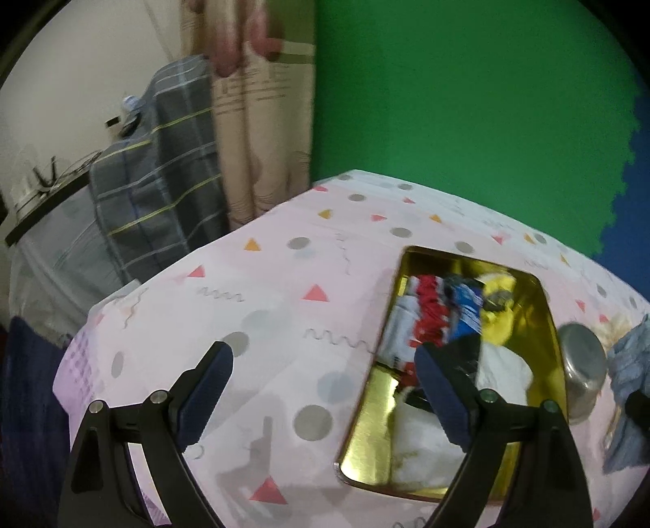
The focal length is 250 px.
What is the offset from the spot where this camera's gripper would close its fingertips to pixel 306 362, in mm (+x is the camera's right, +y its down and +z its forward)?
(-16, 44, 88)

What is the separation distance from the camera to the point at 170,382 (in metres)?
0.191

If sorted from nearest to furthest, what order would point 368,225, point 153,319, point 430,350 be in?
1. point 430,350
2. point 153,319
3. point 368,225

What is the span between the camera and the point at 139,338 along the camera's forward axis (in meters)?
0.222

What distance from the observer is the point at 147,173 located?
0.492 m

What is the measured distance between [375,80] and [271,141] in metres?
0.290

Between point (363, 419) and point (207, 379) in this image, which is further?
point (363, 419)

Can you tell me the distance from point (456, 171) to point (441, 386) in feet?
1.686

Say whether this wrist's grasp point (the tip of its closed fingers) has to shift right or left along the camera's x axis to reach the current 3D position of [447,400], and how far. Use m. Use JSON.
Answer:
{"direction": "right", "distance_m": 0.045}

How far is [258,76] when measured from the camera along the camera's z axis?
0.335m

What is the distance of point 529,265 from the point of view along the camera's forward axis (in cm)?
30.0

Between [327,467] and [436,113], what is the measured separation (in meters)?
0.600

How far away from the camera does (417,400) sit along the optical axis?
5.63 inches

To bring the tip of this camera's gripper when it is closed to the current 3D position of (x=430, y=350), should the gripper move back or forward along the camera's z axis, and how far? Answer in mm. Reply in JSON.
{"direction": "back", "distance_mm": 31}

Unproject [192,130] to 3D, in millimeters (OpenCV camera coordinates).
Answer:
(-383, -422, 564)

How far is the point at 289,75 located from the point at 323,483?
24.65 inches

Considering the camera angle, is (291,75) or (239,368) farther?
(291,75)

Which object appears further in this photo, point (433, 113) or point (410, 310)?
point (433, 113)

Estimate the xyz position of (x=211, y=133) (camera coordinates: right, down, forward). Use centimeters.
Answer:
(-34.3, -43.6, 61.6)

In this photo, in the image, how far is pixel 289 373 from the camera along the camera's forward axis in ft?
0.692

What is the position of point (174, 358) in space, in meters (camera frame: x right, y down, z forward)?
(-0.152, 0.084, 0.212)

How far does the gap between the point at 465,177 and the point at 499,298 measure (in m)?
0.346

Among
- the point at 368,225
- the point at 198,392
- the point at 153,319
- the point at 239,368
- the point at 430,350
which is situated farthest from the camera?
the point at 368,225

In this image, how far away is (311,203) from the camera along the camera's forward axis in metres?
0.456

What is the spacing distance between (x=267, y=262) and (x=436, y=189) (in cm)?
41.1

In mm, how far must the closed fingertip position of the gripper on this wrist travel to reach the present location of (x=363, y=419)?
99

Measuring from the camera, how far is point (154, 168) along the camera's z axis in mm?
492
